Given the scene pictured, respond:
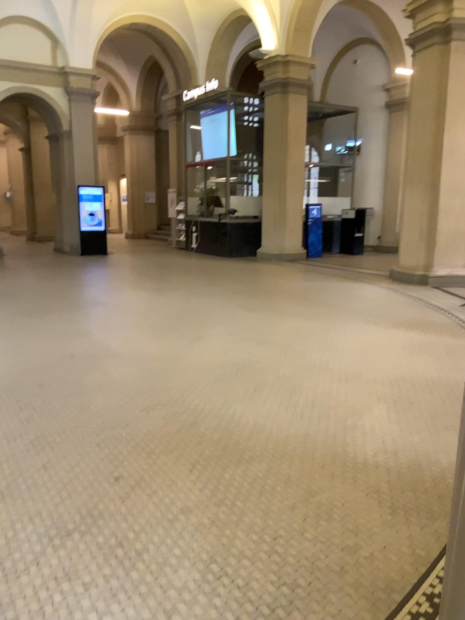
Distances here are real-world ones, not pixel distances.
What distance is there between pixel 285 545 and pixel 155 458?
973mm

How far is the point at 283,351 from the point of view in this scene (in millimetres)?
4816

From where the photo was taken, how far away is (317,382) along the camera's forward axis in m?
4.03

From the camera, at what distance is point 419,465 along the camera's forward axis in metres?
2.78

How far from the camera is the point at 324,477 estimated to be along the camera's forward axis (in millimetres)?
2646

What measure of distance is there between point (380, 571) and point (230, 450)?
3.73ft

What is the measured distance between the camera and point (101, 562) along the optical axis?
201cm

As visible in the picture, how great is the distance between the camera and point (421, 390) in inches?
154

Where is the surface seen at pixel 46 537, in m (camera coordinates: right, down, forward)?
(-0.78, 0.96, 2.15)

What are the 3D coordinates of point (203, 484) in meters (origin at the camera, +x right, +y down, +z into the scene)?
(-0.15, 0.88, 2.57)

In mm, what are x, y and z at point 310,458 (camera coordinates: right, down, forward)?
(422, 824, 2848)

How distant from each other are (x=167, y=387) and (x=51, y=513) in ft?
5.40

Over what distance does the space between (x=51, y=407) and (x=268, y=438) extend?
59.6 inches

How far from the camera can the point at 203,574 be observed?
1.95 metres

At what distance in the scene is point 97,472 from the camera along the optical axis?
2666mm

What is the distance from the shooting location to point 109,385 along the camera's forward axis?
393cm

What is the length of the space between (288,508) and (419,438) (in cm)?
113
